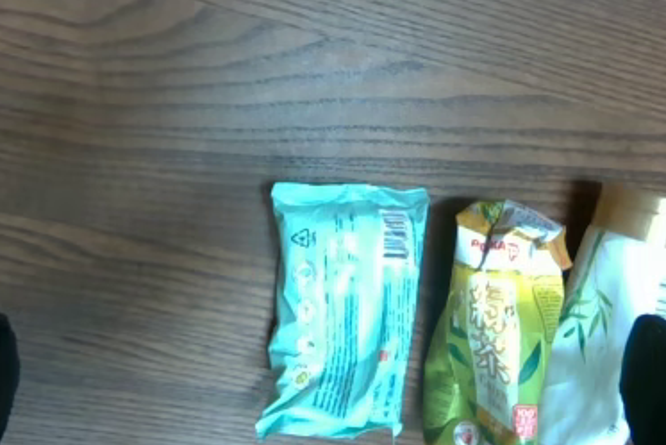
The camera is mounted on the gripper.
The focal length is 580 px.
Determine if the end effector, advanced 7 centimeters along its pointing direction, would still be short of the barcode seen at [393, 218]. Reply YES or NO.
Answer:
YES
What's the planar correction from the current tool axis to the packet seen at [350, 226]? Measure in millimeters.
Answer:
right: 19 millimeters, down: 92 millimeters
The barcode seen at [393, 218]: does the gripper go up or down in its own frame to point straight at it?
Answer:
down
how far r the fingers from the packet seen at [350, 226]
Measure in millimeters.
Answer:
195 millimeters
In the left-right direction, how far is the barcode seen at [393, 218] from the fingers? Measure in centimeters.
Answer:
right: 4.2 centimeters
